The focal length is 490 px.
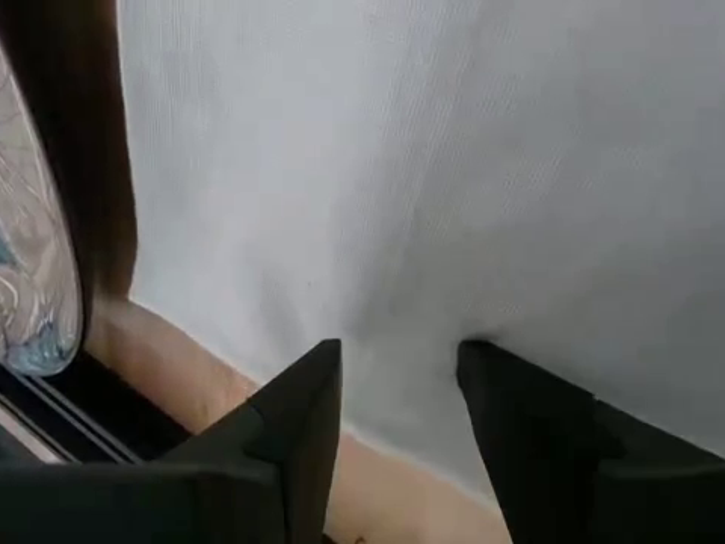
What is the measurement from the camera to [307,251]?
11.5 centimetres

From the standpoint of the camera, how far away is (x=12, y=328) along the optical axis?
8.04 inches

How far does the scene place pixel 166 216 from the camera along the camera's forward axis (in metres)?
0.137

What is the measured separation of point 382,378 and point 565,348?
0.047 m

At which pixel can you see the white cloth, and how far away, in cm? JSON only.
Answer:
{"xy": [555, 180], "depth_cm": 7.8}

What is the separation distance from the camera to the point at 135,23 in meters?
0.111

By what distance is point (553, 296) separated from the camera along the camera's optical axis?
0.286ft

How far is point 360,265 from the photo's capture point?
0.357 ft

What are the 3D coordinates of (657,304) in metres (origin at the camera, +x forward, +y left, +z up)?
(0.079, -0.048, -0.005)

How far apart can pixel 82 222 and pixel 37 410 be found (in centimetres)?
12.2

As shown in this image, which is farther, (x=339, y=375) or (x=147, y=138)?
(x=147, y=138)

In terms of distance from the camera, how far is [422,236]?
9.7 cm

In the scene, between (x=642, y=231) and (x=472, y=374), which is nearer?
(x=642, y=231)

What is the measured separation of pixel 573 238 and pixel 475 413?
41 millimetres

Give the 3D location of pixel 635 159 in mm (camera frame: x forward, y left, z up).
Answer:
(71, -40, 16)

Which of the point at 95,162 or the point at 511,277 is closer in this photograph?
the point at 511,277

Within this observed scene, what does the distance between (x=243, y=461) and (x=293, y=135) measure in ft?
0.224

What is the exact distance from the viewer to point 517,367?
0.087 metres
